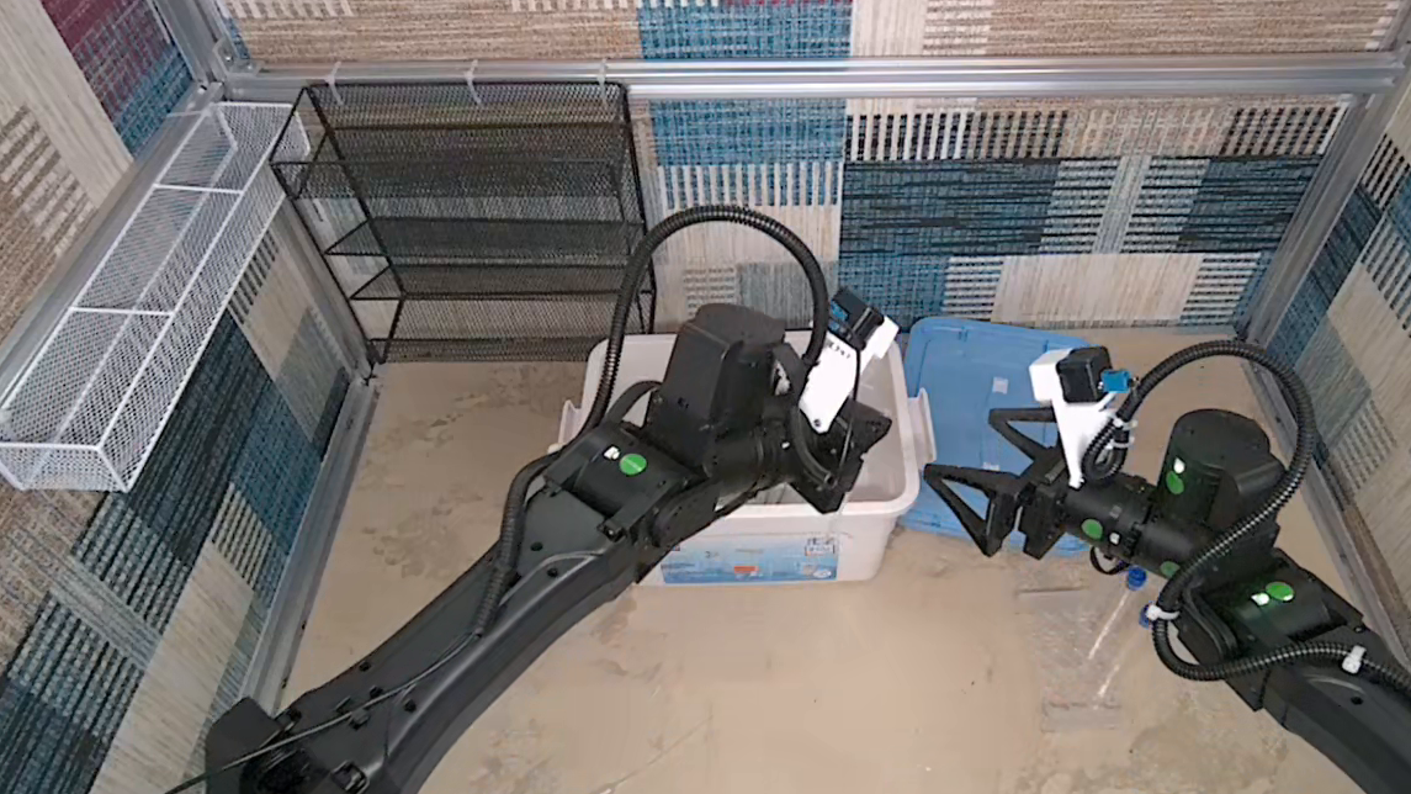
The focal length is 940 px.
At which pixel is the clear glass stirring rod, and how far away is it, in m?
(606, 792), 0.861 m
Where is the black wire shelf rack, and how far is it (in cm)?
(446, 215), 111.7 cm
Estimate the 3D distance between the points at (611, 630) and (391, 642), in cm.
52.1
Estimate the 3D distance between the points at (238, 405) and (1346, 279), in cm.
125.2
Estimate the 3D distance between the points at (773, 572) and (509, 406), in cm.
42.6
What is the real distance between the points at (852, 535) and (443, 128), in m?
0.632
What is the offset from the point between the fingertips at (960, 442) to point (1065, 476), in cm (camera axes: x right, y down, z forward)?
5.6, 2.3, -8.6
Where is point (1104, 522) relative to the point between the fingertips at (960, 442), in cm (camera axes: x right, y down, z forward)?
8.2, 5.5, -9.0
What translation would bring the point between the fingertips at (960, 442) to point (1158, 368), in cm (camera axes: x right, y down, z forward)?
10.7, -5.0, -12.1
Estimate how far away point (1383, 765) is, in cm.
50.4
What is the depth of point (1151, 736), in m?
0.899
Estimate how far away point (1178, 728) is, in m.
0.903
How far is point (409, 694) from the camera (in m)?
0.444
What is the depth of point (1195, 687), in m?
0.925
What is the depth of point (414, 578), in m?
1.015
